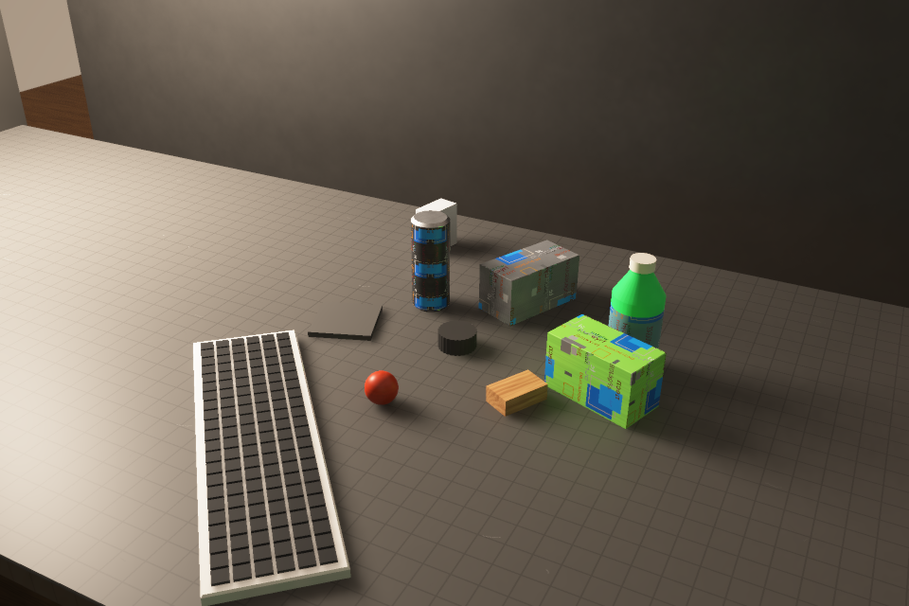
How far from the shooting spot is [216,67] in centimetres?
188.6

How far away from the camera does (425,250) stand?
117.2 centimetres

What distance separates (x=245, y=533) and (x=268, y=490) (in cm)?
6.0

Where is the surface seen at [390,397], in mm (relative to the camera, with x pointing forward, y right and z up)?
(1010, -74, -109)

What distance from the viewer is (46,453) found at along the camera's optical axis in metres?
0.945

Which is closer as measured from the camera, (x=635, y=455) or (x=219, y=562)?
(x=219, y=562)

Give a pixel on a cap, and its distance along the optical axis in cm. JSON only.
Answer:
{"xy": [456, 338], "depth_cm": 111.5}

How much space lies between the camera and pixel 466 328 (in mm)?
1138

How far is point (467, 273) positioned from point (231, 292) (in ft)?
1.143

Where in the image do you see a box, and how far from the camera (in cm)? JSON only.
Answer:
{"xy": [604, 369], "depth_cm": 98.2}

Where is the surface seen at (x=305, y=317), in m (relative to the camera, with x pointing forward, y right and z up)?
(1.205, -0.205, -0.020)

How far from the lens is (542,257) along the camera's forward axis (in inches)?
47.98

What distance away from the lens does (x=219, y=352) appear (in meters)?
1.093

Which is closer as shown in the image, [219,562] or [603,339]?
[219,562]

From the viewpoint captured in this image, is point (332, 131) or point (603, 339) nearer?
point (603, 339)

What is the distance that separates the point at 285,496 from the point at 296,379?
0.207 m

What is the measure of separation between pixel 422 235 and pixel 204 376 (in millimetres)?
332

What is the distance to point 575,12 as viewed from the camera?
1.482 meters

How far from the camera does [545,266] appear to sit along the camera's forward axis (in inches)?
46.96
